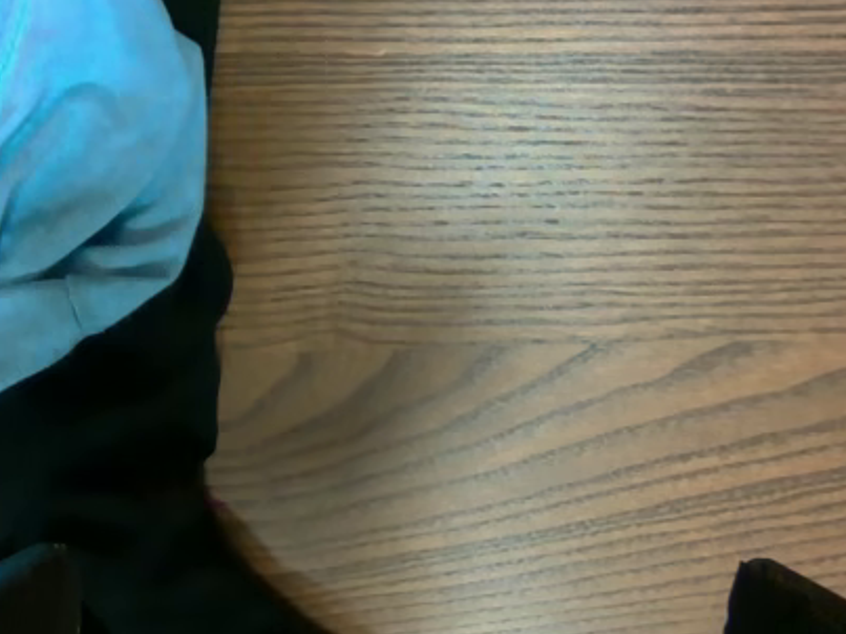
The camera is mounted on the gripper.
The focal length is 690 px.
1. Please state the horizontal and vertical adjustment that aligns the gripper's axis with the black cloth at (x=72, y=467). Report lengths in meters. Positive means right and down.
(-0.097, 0.048)
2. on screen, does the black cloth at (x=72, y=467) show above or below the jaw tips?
above
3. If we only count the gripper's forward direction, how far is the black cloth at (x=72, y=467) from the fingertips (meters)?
0.091
